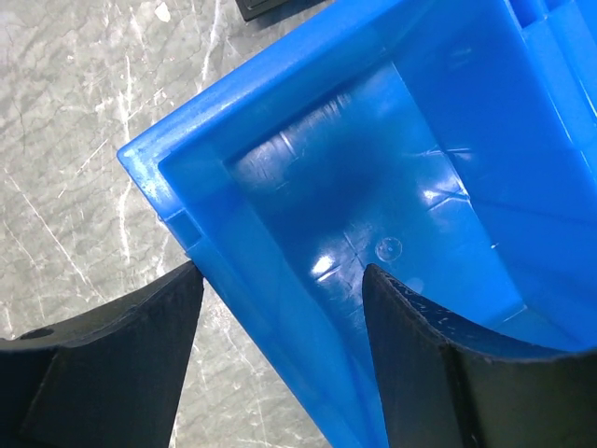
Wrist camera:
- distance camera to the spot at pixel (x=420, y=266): 25.1 centimetres
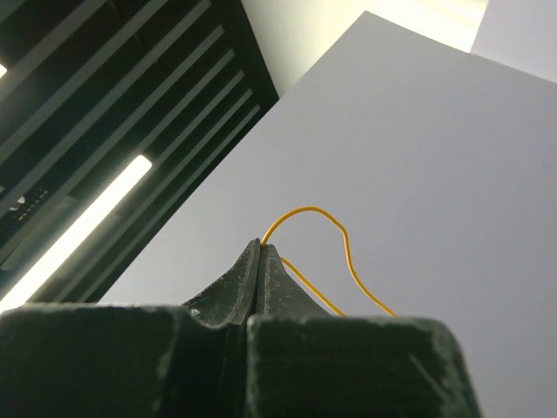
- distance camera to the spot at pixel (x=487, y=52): 84.6 centimetres
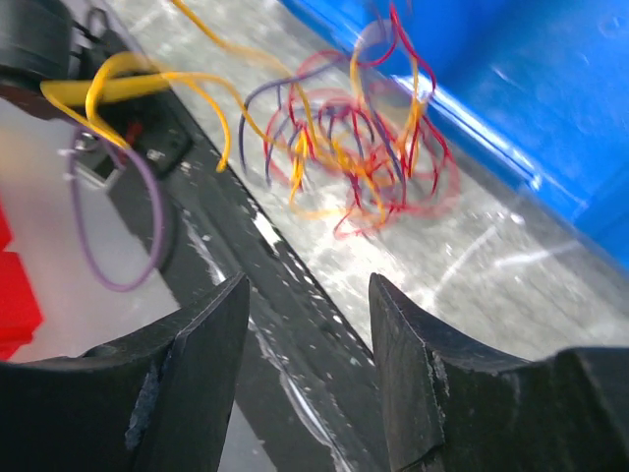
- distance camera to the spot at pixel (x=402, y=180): 27.8 centimetres
